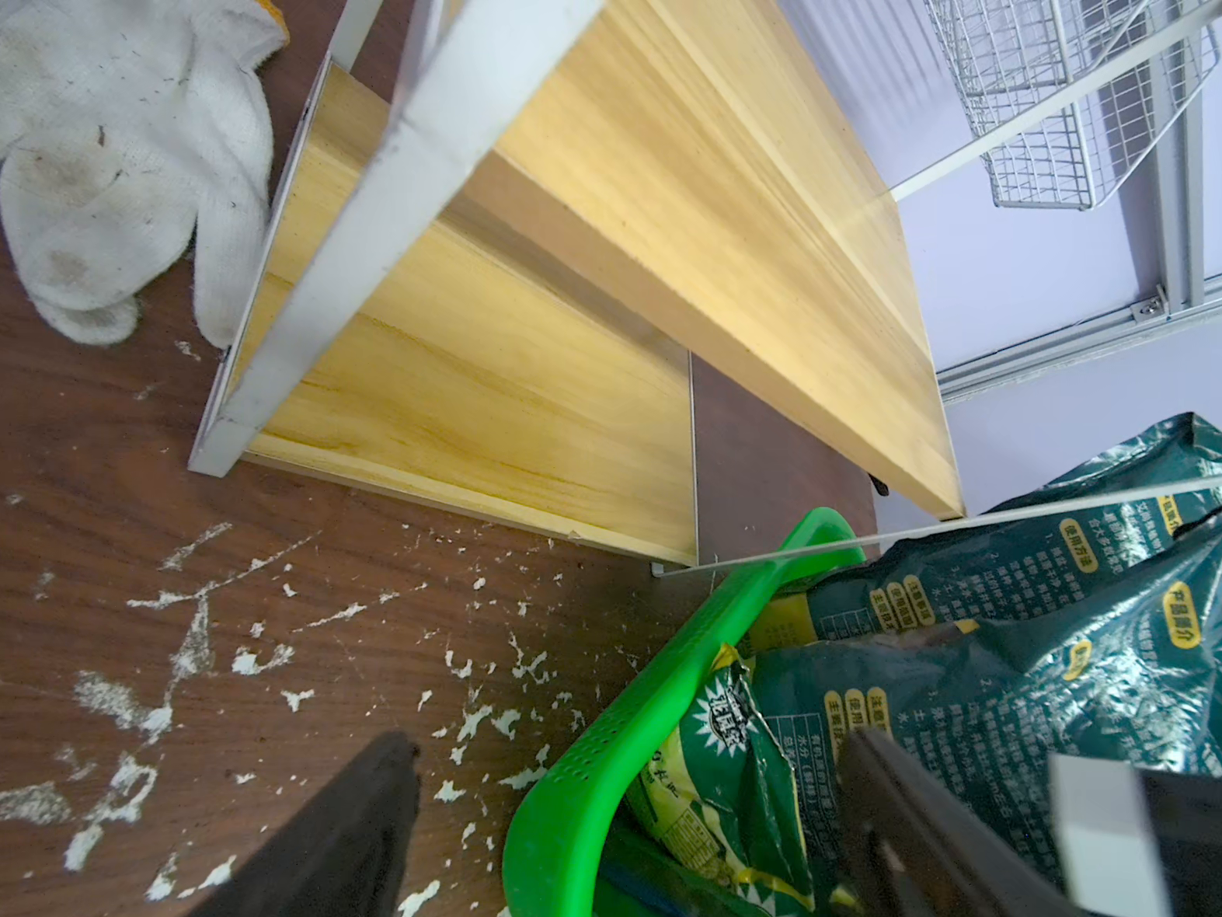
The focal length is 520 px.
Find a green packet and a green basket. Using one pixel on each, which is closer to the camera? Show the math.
Green packet: pixel (715, 801), depth ≈ 23.5 cm
Green basket: pixel (559, 827), depth ≈ 20.0 cm
Comparison: 20.0 < 23.5
Closer: green basket
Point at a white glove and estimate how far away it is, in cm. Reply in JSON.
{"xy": [103, 92], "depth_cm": 20.4}
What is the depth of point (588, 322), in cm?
35.6
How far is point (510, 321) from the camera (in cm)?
30.7
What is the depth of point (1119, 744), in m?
0.204
